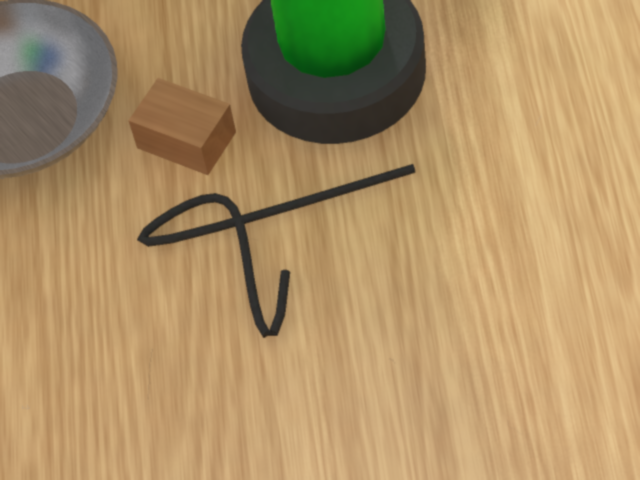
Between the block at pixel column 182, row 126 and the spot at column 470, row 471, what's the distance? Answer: Roughly 24 cm.
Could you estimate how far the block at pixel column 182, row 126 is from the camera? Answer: Roughly 90 cm.
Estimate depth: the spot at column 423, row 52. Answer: Roughly 91 cm.
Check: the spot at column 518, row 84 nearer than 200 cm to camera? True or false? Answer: True.
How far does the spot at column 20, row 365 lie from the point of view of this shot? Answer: Roughly 86 cm.
